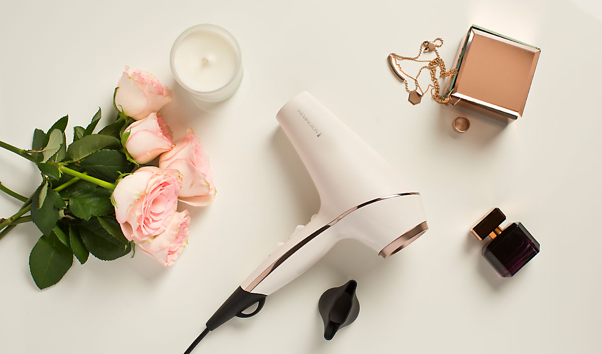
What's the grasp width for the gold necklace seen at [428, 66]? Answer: 7.4 cm
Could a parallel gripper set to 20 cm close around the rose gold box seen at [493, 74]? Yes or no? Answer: Yes
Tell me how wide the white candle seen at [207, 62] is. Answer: 7.9 cm
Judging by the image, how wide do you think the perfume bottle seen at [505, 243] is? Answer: 5.9 cm
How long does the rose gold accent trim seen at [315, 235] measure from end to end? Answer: 21.6 cm
